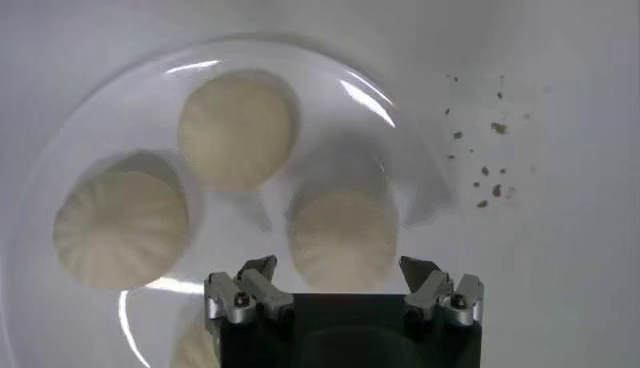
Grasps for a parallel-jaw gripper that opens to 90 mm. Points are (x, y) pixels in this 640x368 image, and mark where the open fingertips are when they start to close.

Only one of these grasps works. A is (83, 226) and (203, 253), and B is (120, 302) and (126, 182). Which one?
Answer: B

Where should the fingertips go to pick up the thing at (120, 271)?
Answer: [[119, 181], [125, 302]]

